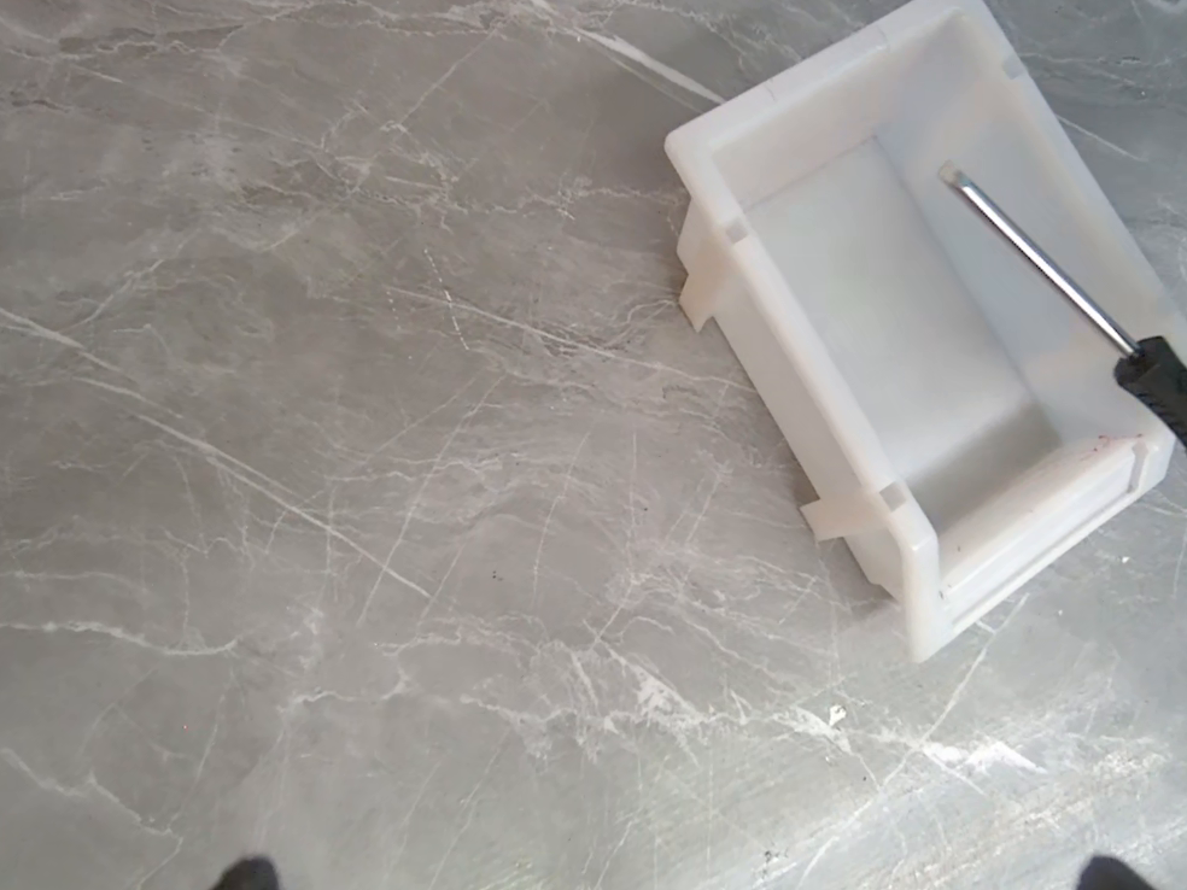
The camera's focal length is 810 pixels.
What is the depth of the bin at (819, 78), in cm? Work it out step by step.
Real size ~ 18.1 cm
Edge pixels: (776, 76), (1074, 544)
Size in the image = sqrt((1074 - 776)**2 + (544 - 76)**2) = 555 px
Depth = focal length * real size / size in the image = 810 * 18.1 / 555 = 26.4 cm
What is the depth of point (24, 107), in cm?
30.1
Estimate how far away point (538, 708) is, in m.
0.290
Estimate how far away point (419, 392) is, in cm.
30.2
